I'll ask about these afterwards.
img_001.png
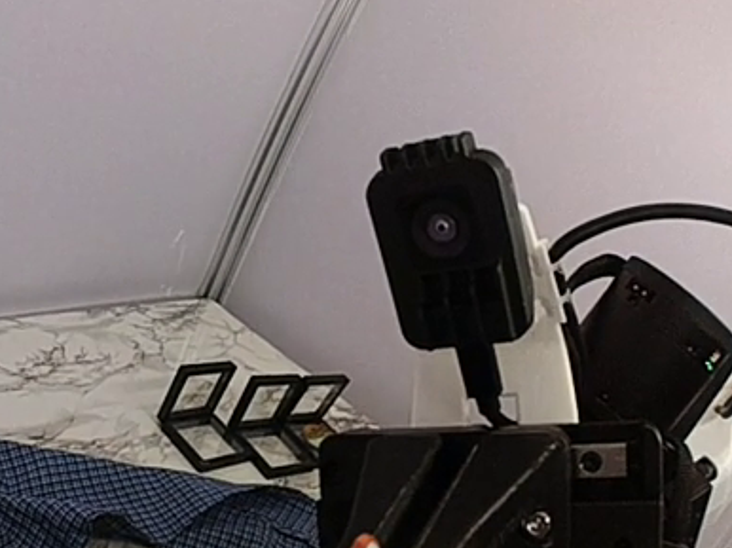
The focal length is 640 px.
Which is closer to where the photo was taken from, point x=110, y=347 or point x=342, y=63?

point x=110, y=347

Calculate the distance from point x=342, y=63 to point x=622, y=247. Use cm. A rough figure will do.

46

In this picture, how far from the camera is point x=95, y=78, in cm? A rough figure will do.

63

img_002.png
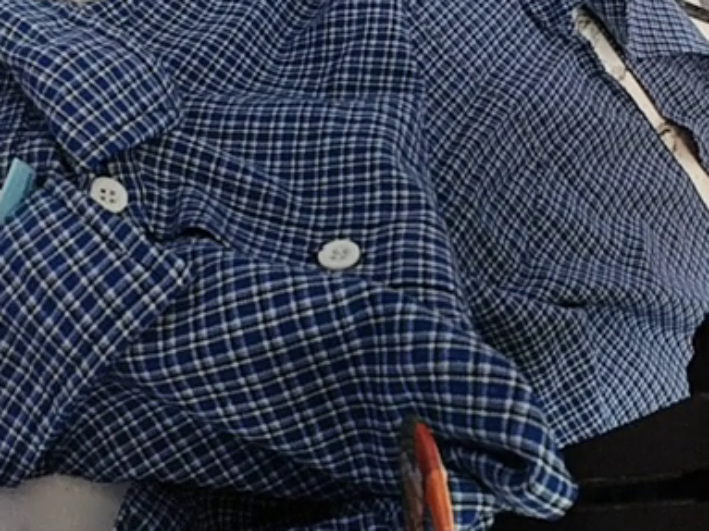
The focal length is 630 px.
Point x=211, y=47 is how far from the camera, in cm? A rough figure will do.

23

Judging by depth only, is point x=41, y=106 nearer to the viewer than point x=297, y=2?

yes

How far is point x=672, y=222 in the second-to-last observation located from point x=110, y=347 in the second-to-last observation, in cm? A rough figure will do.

67

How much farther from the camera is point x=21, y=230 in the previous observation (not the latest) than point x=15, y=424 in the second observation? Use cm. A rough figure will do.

48

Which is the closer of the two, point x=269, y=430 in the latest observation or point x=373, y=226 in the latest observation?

point x=269, y=430 in the latest observation

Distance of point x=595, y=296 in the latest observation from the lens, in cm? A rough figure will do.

28

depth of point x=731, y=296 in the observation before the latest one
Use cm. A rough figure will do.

66

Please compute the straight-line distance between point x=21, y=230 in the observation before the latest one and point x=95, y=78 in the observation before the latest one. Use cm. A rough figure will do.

19

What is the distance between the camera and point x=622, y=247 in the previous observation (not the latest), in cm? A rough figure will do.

72

